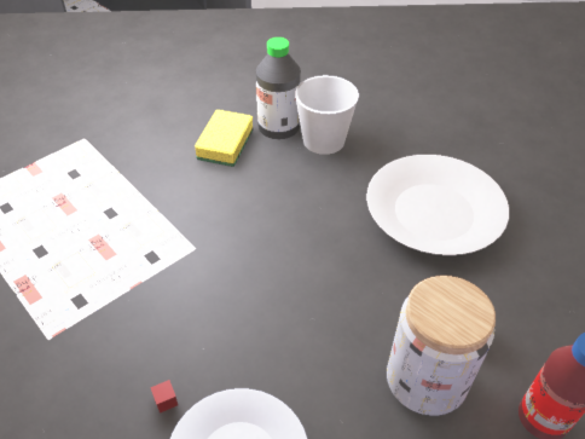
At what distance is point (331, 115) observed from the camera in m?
0.852

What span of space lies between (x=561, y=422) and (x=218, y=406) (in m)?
0.341

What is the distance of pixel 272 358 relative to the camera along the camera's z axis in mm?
683

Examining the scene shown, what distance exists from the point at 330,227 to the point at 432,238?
13.4 cm

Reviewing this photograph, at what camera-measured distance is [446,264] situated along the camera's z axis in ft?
2.551

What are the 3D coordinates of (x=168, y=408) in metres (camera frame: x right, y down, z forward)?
(-0.132, 0.200, 0.638)

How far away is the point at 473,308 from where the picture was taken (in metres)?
0.567

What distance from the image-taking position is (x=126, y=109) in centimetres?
99.3

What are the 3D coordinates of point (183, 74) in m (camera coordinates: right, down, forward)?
(-0.191, -0.253, 1.062)

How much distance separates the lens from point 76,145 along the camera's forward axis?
931 millimetres

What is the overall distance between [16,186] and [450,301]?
2.079 ft

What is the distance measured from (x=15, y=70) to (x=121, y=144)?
0.984 feet

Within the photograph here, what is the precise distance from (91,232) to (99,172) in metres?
0.120

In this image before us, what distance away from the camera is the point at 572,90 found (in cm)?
103.5

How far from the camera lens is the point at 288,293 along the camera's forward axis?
0.745m

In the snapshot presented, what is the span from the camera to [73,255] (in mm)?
782

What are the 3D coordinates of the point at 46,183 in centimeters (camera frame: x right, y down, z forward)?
(-35.6, -5.2, 87.4)
